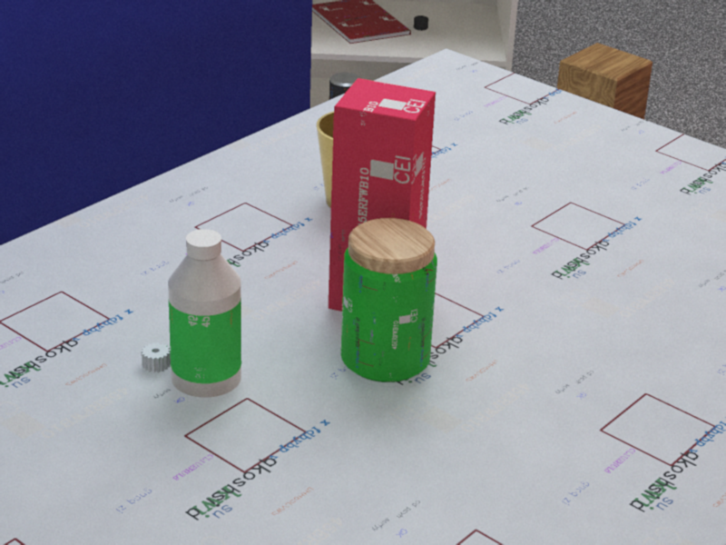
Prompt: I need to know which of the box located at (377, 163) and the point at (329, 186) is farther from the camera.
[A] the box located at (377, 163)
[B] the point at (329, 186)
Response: B

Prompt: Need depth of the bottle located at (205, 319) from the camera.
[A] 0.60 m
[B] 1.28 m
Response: B

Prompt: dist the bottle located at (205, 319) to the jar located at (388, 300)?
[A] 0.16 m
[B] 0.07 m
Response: A

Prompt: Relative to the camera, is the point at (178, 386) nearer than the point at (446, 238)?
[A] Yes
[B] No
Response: A

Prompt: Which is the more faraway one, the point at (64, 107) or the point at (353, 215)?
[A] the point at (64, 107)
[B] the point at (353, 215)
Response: A

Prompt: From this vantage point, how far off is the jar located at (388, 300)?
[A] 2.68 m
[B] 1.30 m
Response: B

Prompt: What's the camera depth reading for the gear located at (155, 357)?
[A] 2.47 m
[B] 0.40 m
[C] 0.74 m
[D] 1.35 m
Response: D

